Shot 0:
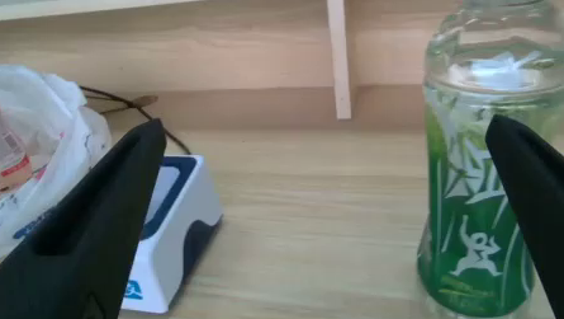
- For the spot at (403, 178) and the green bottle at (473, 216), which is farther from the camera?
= spot at (403, 178)
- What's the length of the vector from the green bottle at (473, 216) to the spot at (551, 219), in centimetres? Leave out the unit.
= 12.6
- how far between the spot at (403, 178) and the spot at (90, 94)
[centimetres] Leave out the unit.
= 57.5
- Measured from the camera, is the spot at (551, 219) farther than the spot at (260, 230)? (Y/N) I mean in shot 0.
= N
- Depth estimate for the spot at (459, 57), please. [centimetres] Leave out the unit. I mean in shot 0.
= 18.0
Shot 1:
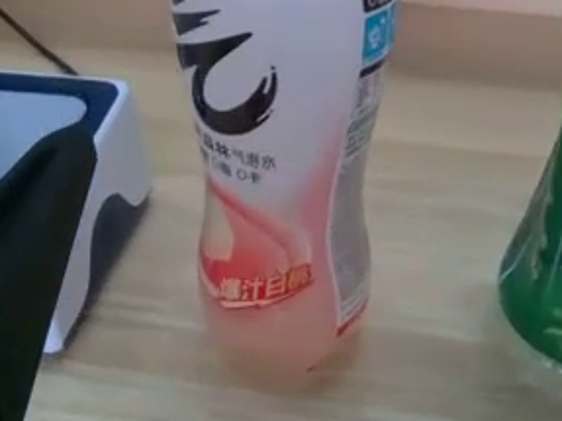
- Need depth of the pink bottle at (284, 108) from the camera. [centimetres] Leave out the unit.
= 17.1
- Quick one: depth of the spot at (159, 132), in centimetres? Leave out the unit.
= 40.3
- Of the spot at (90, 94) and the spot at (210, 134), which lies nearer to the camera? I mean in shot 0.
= spot at (210, 134)
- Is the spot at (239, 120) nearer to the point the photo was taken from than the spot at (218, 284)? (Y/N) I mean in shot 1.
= Y
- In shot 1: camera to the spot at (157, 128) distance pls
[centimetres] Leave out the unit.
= 40.5
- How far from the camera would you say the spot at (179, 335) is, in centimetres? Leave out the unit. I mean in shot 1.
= 28.3
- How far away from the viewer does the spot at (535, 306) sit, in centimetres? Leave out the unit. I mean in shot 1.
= 23.7
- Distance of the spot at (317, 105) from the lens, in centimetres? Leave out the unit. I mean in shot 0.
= 56.2
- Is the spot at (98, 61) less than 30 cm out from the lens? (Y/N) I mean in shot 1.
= N
